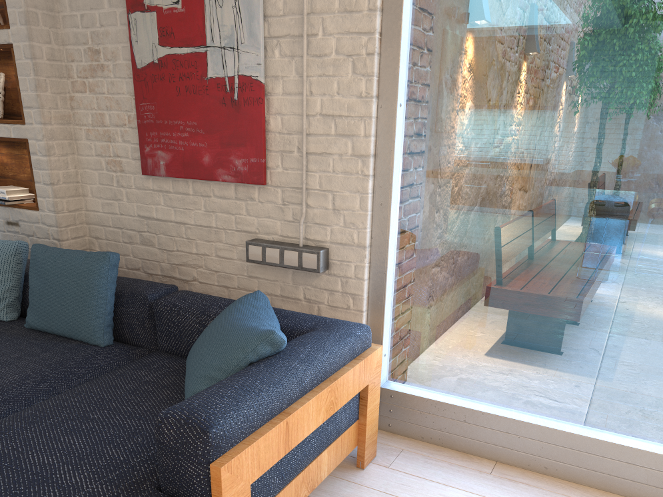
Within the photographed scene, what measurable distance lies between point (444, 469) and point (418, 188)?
3.94 ft

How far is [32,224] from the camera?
3.33 meters

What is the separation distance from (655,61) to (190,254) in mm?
2144

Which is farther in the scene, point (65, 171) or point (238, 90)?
point (65, 171)

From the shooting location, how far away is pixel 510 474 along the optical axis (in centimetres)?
236

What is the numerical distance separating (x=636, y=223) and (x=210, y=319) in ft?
5.55

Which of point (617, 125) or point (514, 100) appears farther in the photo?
point (514, 100)

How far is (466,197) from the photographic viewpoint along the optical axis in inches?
95.2

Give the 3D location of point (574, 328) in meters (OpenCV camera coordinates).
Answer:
(0.96, 0.32, 2.28)

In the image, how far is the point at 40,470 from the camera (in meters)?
1.61

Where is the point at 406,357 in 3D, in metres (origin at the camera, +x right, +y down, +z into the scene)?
(0.35, 0.50, 2.66)

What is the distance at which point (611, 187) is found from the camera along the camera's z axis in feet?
7.09

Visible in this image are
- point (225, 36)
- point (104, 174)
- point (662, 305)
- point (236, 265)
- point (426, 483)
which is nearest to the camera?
point (662, 305)

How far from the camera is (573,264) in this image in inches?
88.8

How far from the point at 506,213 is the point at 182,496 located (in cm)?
160

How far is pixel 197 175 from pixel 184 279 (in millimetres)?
563

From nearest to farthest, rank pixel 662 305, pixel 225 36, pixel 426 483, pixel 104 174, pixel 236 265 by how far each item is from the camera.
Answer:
pixel 662 305
pixel 426 483
pixel 225 36
pixel 236 265
pixel 104 174

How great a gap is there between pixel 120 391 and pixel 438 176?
4.97 feet

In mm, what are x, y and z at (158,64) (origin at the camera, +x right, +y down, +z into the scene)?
(-795, -831, 2881)

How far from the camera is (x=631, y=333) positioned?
2.19m

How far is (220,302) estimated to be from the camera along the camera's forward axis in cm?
254

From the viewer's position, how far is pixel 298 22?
8.35ft

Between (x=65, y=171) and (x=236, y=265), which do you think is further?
(x=65, y=171)
